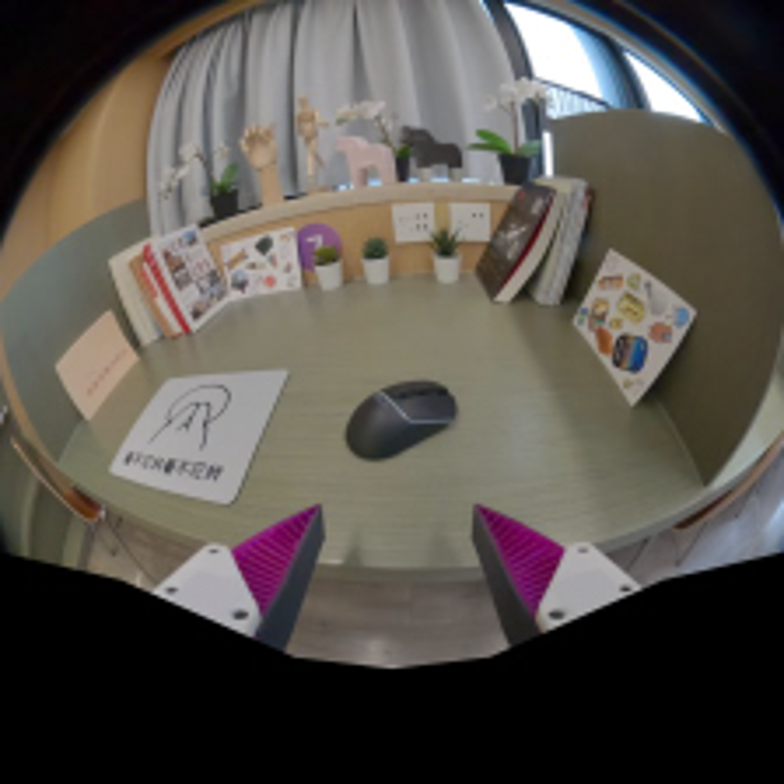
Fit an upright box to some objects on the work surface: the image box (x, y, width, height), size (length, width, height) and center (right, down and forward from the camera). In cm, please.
1. black computer mouse: [346, 382, 112, 76], [9.5, 4.3, 2.9], [0.9, 2.3, 25.7] cm

